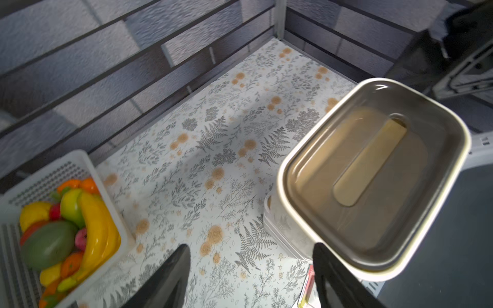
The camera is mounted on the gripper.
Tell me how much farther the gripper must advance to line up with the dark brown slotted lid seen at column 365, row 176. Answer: about 7.4cm
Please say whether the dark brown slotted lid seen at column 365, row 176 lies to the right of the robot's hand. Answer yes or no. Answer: yes
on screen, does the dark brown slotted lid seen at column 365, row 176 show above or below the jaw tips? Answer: above
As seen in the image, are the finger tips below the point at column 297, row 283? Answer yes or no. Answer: no
